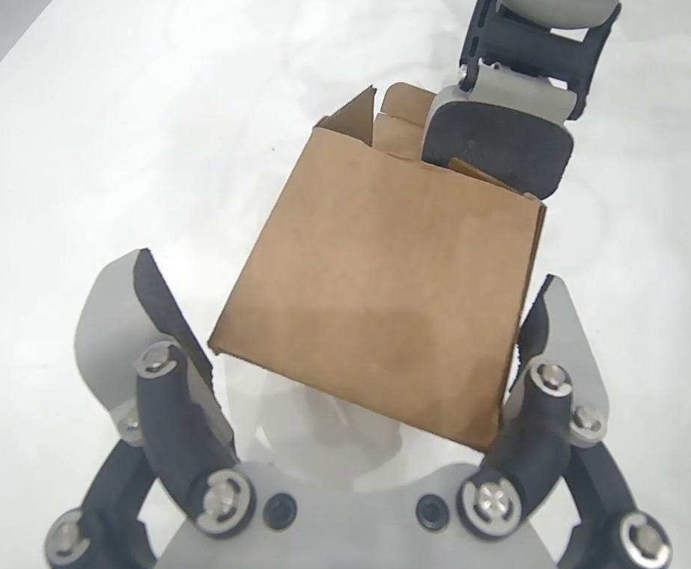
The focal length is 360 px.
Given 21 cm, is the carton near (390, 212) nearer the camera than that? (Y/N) Y
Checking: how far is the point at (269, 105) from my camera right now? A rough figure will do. 23 cm
